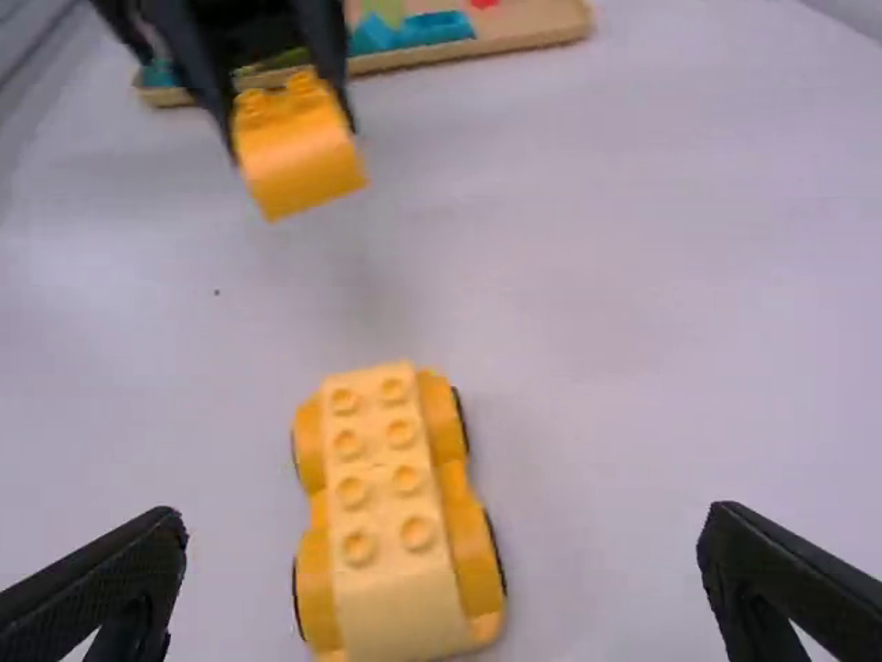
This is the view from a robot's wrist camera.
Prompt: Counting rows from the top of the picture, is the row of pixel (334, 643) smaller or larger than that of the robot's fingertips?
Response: Larger

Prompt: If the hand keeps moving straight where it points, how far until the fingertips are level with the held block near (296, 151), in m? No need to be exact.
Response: About 0.09 m

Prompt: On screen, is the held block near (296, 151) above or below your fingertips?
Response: Above

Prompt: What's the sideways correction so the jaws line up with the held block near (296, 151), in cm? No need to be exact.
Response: 4 cm left

